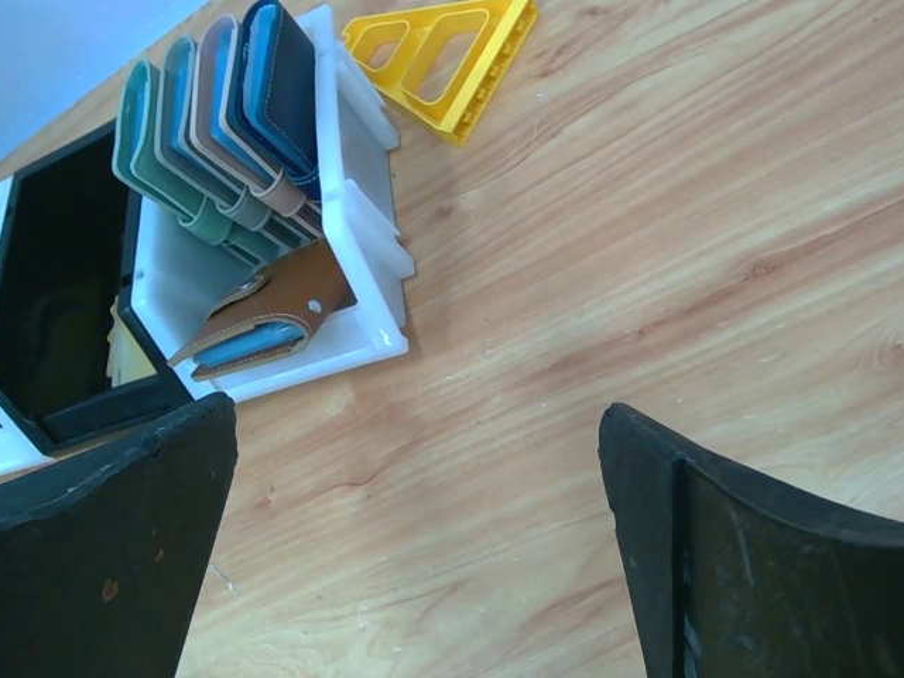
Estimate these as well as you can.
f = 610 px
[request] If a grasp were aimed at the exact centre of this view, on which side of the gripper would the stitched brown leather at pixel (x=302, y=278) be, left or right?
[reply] Left.
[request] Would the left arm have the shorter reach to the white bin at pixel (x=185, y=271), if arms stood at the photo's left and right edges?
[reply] Yes.
